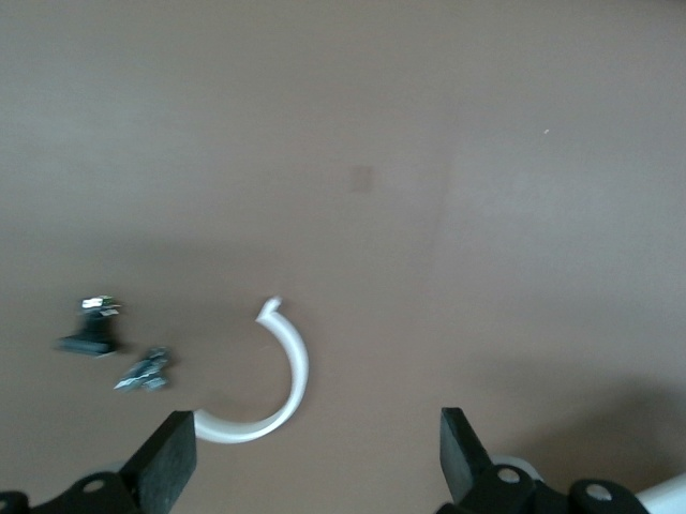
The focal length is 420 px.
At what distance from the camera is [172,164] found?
460 mm

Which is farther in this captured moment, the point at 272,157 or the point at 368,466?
the point at 368,466

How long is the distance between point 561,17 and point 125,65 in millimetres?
475

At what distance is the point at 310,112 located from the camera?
455 mm

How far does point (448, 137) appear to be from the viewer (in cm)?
46.1

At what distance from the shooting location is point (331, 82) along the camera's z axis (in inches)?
17.78

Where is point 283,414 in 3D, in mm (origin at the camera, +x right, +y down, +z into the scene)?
(-73, 178, 481)

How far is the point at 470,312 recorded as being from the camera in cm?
48.5

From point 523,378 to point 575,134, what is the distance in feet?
0.95

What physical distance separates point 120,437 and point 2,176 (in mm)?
329

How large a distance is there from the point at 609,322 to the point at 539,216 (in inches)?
6.08

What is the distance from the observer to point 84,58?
445mm

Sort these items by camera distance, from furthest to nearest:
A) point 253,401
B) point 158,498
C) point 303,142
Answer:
1. point 253,401
2. point 303,142
3. point 158,498

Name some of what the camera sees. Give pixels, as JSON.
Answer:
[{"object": "white C-shaped ring", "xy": [267, 396]}]

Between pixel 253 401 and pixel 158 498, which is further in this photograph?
pixel 253 401

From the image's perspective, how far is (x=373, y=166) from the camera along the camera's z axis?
463 millimetres

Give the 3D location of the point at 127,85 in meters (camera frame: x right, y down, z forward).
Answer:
(-0.239, -0.193, 0.449)

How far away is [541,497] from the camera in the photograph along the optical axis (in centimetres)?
10.1
